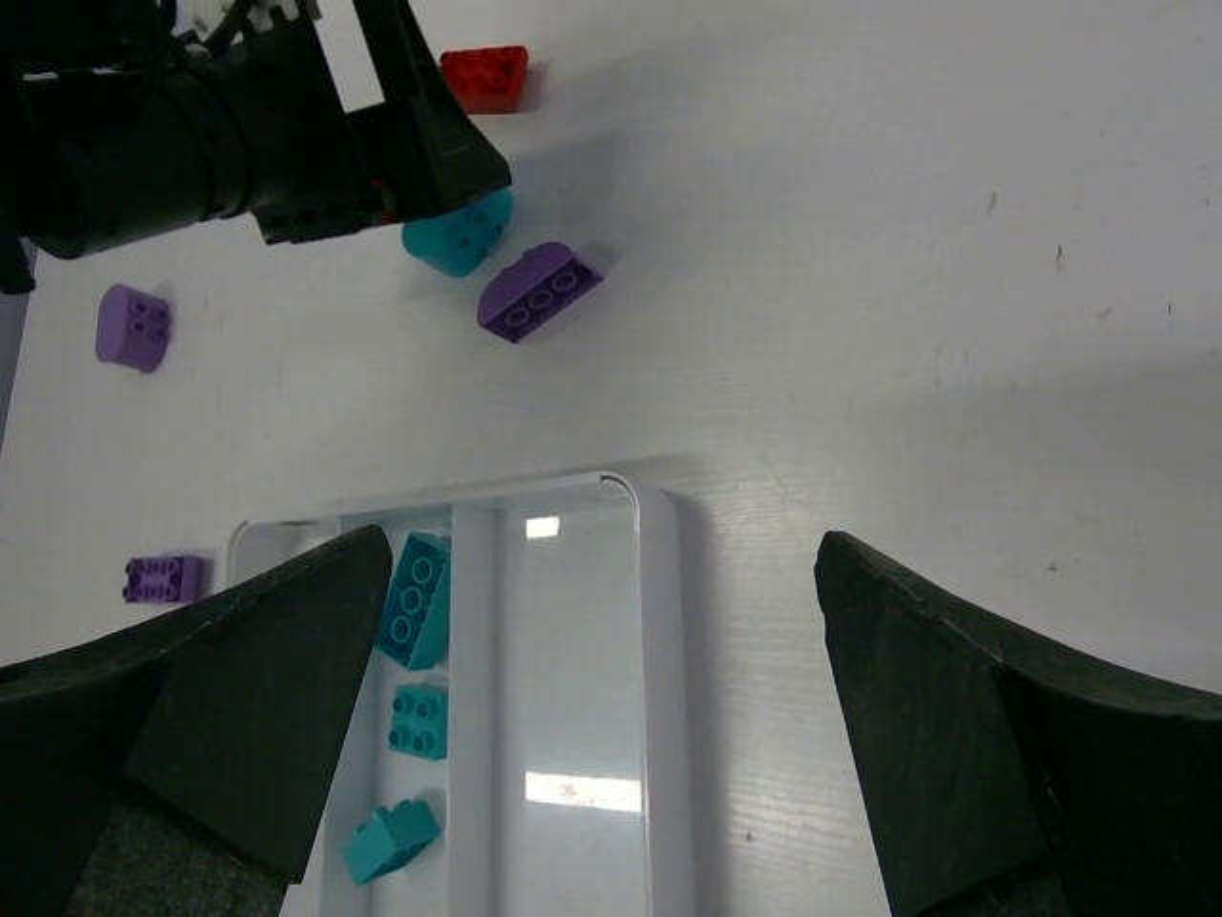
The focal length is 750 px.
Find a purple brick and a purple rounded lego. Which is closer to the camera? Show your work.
Purple brick: pixel (548, 277), depth ≈ 38.4 cm
Purple rounded lego: pixel (134, 319), depth ≈ 56.2 cm
Compare the depths: 38.4 < 56.2
Closer: purple brick
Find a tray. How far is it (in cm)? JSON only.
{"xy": [558, 793], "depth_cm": 35.2}
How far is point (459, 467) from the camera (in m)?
0.419
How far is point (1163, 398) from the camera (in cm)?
27.2
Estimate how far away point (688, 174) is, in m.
0.384
